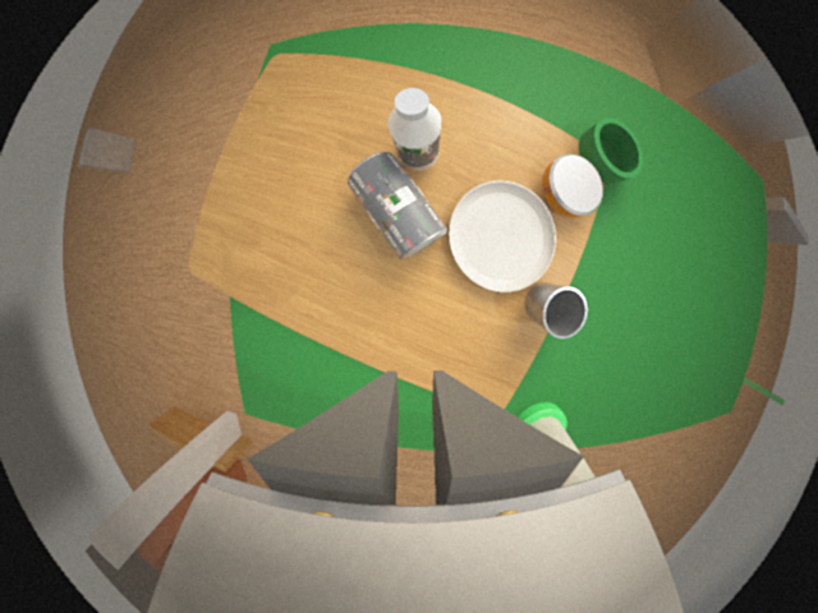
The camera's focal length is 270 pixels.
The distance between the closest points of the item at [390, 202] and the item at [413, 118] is 0.6 cm.
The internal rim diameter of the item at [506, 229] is 14.0 cm.
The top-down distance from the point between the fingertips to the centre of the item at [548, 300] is 16.4 cm.
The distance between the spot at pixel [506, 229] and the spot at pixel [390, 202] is 15.6 cm.
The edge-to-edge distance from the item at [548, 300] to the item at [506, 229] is 0.8 cm.
